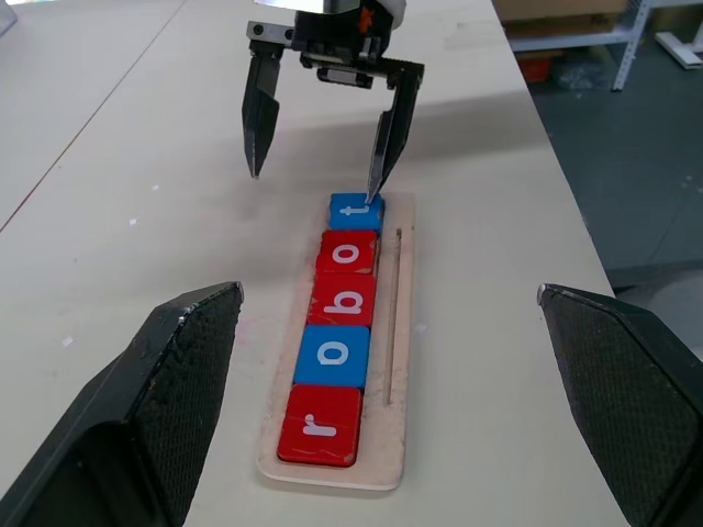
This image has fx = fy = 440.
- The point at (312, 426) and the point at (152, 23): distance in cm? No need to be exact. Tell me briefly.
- About 53 centimeters.
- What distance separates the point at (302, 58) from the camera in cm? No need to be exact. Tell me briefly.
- Maybe 24 centimeters.
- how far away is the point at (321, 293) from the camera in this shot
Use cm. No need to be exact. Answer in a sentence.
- It's about 22 centimeters away.
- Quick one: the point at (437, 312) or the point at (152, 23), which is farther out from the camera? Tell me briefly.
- the point at (152, 23)
